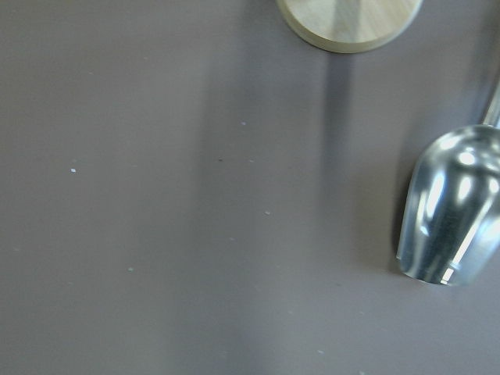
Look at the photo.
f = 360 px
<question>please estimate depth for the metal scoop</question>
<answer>32.5 cm</answer>
